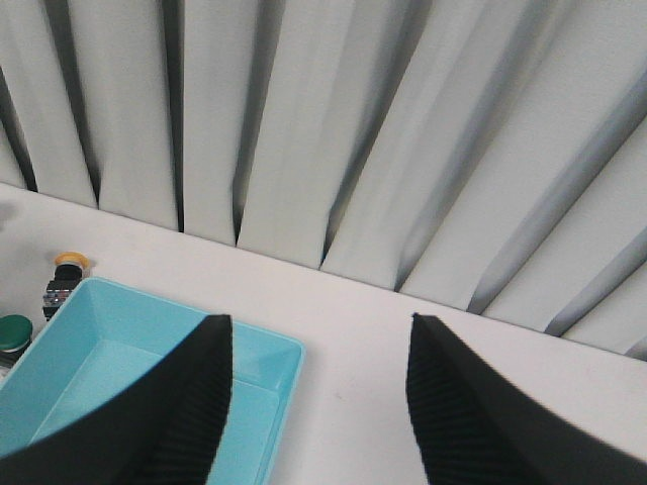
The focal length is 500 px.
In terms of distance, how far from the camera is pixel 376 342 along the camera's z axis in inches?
25.57

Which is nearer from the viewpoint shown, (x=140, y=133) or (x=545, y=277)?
(x=140, y=133)

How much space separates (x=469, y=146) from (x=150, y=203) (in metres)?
0.421

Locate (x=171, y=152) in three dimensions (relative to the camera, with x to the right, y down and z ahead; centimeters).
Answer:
(-18.3, -9.7, 61.6)

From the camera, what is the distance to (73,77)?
1.928ft

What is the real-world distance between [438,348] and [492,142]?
0.466 m

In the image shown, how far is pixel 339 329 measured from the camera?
652 millimetres

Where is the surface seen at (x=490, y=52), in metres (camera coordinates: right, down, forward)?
(0.158, -0.165, 0.464)

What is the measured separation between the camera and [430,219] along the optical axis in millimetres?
638

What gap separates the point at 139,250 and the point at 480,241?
44.6 cm

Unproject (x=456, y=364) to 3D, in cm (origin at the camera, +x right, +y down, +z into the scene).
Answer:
(2.4, 2.4, 8.9)

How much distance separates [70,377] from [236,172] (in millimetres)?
290

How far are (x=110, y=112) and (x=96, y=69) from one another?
4.8cm

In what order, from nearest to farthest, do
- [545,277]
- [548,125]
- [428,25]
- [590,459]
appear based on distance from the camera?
[590,459], [428,25], [548,125], [545,277]

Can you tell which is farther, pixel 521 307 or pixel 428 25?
pixel 521 307

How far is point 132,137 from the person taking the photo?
1.920 feet

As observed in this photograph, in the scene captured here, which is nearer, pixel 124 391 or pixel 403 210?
pixel 124 391

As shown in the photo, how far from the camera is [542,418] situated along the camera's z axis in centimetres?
7.3

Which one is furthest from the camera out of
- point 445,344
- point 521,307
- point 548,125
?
point 521,307

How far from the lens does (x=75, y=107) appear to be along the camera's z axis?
1.990ft

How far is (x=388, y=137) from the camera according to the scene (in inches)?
20.39

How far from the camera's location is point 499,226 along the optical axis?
57.1 centimetres

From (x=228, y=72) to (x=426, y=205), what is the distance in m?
0.280
